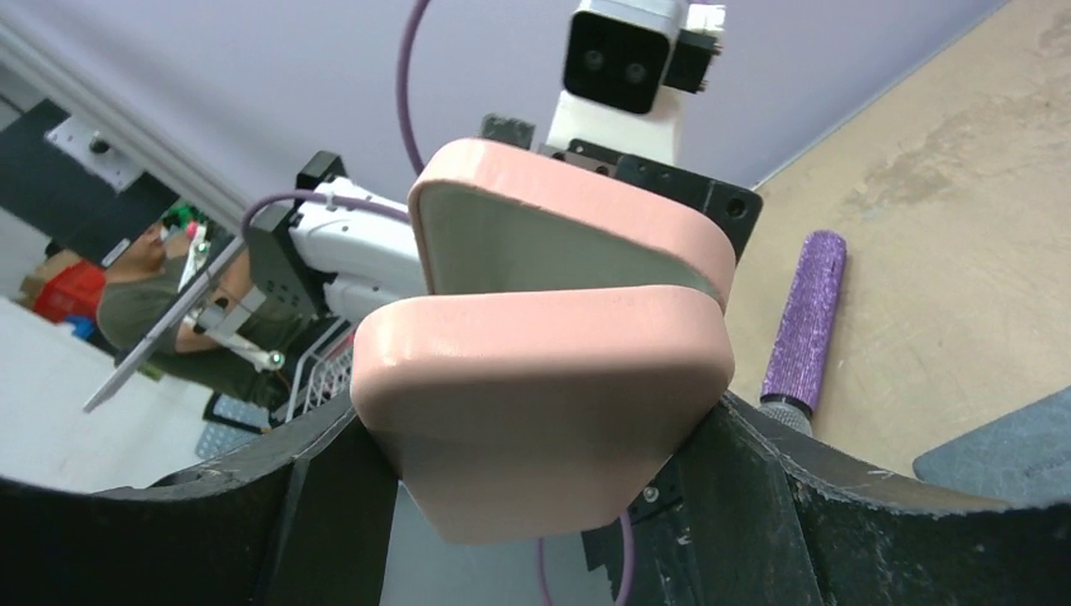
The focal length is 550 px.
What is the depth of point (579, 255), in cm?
11.3
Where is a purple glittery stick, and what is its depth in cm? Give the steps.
Location: (805, 317)
Edge pixels: (779, 324), (831, 335)
Size in the image = √((831 - 779)² + (335 - 324)²) = 53 px
Real size ≈ 4.2 cm
Depth = focal length · real size / size in the image = 550 · 4.2 / 53 = 43.6 cm
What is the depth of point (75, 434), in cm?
223.6
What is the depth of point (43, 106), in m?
0.86
